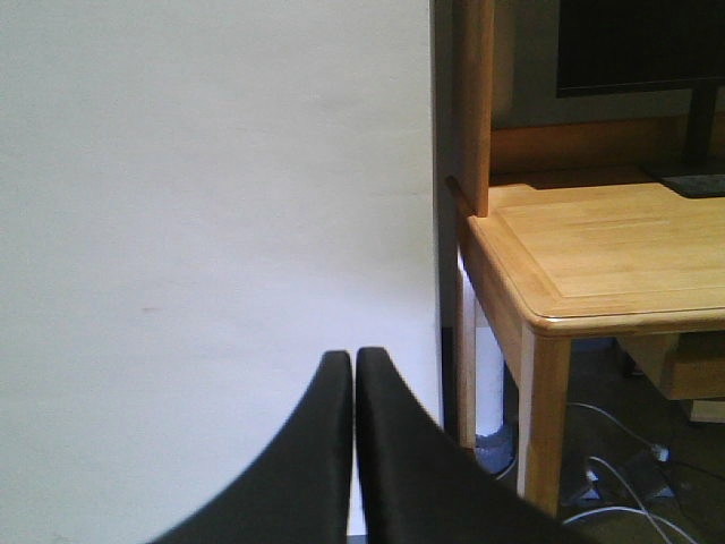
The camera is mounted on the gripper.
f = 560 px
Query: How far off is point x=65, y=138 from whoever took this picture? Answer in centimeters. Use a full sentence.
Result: From the viewpoint of this photo, point x=65, y=138 is 77.1 centimeters away.
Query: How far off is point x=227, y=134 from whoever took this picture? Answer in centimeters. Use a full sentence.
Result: From the viewpoint of this photo, point x=227, y=134 is 76.9 centimeters away.
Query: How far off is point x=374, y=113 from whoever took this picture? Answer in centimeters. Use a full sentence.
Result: From the viewpoint of this photo, point x=374, y=113 is 76.0 centimeters away.
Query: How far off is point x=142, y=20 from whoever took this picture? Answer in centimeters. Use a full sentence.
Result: From the viewpoint of this photo, point x=142, y=20 is 71.5 centimeters away.
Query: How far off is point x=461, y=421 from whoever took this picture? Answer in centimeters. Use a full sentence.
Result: From the viewpoint of this photo, point x=461, y=421 is 117.9 centimeters away.
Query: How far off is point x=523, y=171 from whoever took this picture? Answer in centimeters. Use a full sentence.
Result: From the viewpoint of this photo, point x=523, y=171 is 99.8 centimeters away.
